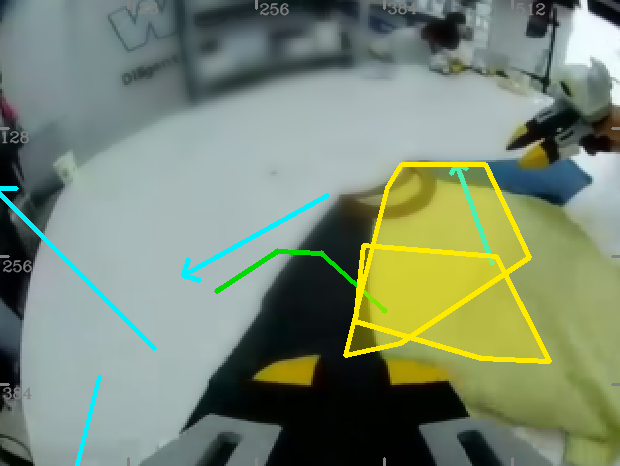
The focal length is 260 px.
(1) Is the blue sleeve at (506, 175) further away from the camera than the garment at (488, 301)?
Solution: yes
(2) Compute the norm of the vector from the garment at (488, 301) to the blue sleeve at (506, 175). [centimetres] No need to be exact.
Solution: 24 cm
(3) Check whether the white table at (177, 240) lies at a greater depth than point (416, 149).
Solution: no
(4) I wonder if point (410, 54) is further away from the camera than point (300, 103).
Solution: yes
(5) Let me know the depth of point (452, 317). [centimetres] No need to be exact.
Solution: 18 cm
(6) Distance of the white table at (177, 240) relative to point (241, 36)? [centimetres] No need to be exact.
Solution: 210 cm
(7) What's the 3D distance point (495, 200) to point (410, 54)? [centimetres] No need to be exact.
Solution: 143 cm
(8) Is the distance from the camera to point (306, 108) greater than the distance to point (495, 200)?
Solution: yes
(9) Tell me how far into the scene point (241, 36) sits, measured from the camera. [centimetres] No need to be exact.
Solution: 162 cm
